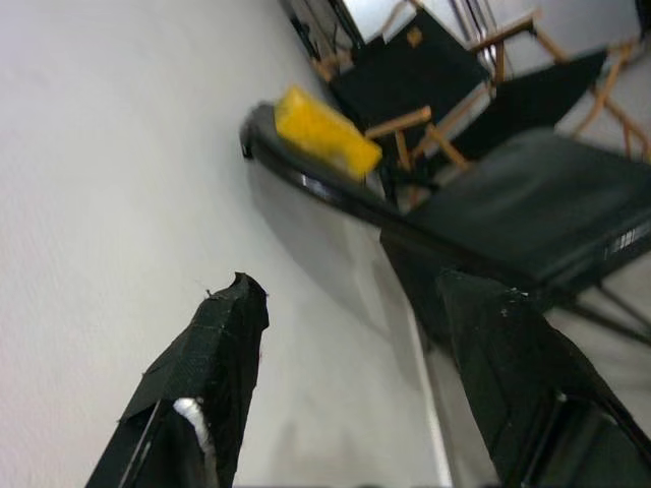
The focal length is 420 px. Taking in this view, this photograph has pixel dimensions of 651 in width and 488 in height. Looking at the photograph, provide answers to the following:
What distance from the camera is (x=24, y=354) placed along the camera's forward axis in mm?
229

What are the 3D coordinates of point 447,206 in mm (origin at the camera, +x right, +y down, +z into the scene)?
(233, -77, 821)

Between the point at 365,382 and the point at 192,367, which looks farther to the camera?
the point at 365,382

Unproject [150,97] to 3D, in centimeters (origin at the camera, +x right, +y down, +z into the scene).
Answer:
(-20.0, -16.6, 46.3)

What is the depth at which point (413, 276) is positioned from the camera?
28.98 inches

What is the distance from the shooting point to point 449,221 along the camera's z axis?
31.08 inches

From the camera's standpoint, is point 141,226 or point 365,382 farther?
point 365,382

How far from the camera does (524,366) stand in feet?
0.22

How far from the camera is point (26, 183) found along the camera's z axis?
277 millimetres

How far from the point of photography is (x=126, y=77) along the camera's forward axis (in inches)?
17.27

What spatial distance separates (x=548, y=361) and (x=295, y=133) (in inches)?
18.43

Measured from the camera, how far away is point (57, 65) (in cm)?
35.2

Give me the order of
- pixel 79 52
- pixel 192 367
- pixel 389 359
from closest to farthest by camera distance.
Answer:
pixel 192 367 → pixel 79 52 → pixel 389 359

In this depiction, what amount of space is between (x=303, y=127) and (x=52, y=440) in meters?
0.39

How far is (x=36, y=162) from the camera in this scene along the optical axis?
290 mm

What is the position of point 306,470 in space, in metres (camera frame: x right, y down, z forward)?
(-0.022, 0.219, 0.407)

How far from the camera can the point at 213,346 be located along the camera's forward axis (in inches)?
2.85

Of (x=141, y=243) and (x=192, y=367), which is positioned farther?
(x=141, y=243)

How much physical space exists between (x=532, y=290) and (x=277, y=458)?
369 mm

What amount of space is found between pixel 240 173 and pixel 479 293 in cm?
53.6

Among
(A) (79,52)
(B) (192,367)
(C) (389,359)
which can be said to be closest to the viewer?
(B) (192,367)

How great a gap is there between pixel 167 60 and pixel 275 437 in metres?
0.47

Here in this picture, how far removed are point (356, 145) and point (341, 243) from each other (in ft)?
1.19
